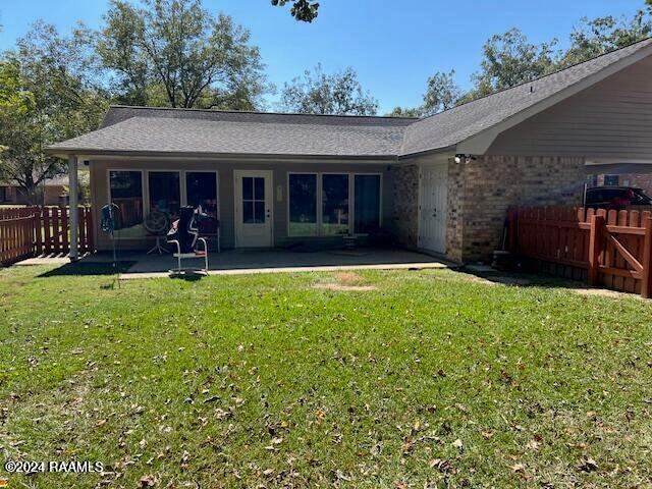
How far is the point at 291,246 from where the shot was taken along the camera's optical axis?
13219 millimetres

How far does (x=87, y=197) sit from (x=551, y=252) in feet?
103

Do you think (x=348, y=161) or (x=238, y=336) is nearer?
(x=238, y=336)

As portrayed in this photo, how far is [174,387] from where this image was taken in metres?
3.83

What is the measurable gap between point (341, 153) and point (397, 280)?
4790 mm

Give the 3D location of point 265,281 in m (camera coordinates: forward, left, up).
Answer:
(8.13, 1.05, -0.64)

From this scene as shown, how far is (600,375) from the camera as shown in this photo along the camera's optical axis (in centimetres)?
404

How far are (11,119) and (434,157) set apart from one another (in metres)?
24.8

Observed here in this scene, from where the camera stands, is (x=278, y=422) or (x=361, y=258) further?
(x=361, y=258)

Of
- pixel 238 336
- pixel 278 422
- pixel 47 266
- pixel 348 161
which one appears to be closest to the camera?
pixel 278 422

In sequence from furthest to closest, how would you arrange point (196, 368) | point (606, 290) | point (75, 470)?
point (606, 290), point (196, 368), point (75, 470)

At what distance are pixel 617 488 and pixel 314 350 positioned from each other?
2649 millimetres

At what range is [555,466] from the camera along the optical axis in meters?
2.85

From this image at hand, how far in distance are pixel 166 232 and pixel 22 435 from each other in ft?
31.3

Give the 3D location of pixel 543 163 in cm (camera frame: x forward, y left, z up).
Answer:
(1010, -467, 174)

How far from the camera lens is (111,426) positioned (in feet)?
10.7

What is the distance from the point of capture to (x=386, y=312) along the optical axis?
5.96 m

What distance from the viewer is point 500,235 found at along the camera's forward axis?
10.0m

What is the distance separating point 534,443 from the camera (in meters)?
3.08

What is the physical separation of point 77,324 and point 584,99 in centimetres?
1034

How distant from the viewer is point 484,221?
994 cm

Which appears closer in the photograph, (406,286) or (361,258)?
(406,286)

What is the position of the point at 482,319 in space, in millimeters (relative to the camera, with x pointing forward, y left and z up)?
(5645, -1877, -899)
